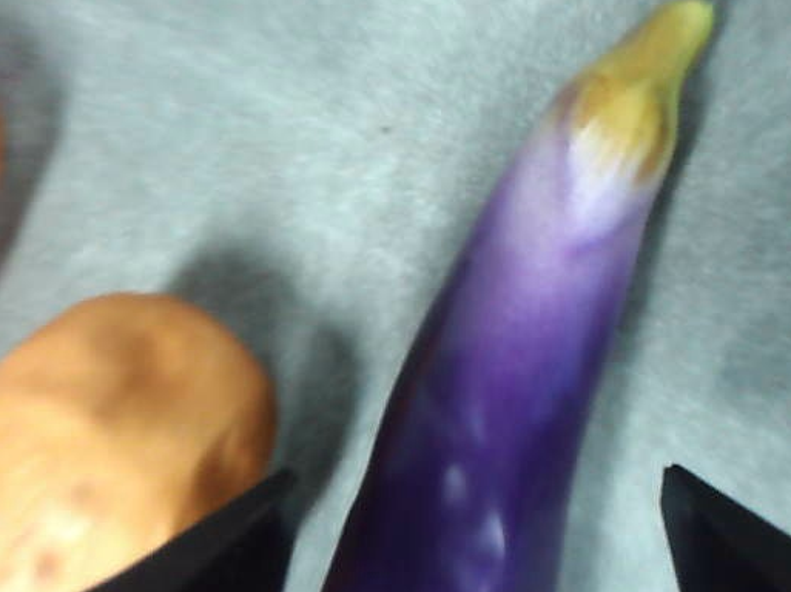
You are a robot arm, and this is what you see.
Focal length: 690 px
Question: Would you say the eggplant @ (497, 403) is less than 4 centimeters from the gripper's fingertips? Write 1 for yes and 0 for no.
Answer: 1

